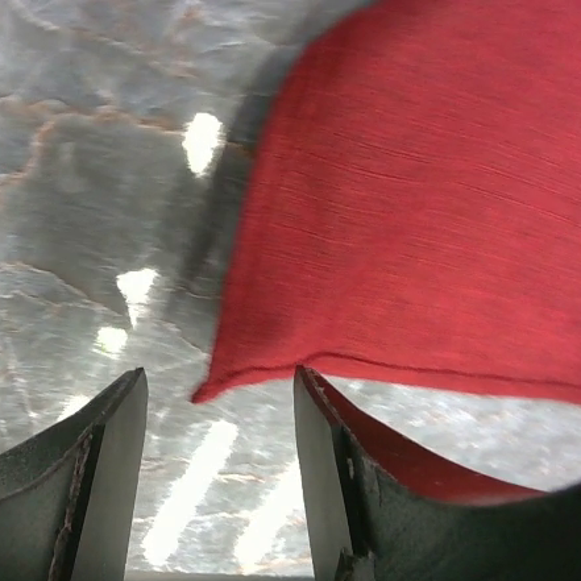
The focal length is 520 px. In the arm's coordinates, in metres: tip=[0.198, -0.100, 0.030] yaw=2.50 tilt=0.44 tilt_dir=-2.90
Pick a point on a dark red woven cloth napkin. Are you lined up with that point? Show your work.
Dark red woven cloth napkin: at (438, 233)
Going straight down, the gripper lands at: (197, 336)
Offset right in the picture ≈ 0.084 m
Offset up in the picture ≈ 0.026 m
Picture right, in the arm's axes = (cos(yaw), sin(yaw)) = (cos(2.50), sin(2.50)) = (-0.801, 0.598)
Picture up, in the arm's axes = (-sin(yaw), cos(yaw)) = (-0.598, -0.801)
Move = offset right * picture right + offset up * picture up = 0.084 * (-0.801, 0.598) + 0.026 * (-0.598, -0.801) = (-0.083, 0.029) m
Goal = tip + move = (0.198, -0.100) + (-0.083, 0.029) = (0.115, -0.071) m
Distance to move = sqrt((-0.083)^2 + 0.029^2) = 0.088 m
Lined up (within 0.02 m)? 0.088 >= 0.02, so no
